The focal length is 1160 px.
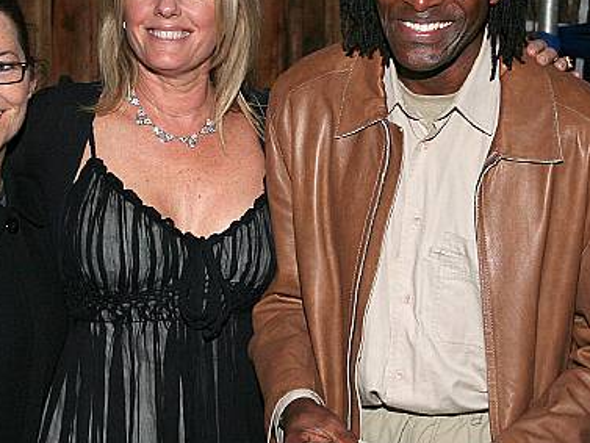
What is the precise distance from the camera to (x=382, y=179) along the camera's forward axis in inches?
94.0

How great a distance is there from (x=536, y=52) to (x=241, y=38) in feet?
2.35

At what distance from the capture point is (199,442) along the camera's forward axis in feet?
8.33

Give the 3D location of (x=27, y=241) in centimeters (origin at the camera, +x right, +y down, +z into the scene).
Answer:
(-56, 4, 244)

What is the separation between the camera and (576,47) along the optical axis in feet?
13.4

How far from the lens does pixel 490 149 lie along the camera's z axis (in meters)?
2.32

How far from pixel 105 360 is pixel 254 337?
0.32 meters

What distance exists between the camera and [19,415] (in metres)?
2.38

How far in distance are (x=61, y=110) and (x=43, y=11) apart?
1776 millimetres

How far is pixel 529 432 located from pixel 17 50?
1.28 m

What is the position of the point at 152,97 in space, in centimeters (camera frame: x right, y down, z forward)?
(-33, -29, 273)

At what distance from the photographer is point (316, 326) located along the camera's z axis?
2.43 meters

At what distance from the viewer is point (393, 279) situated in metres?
2.36

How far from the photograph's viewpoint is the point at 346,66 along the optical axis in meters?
2.54

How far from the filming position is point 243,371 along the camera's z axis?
102 inches

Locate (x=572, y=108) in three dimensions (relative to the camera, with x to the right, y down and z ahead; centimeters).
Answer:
(56, -23, 232)

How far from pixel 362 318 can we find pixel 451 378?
22 centimetres

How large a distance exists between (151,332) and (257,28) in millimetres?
792
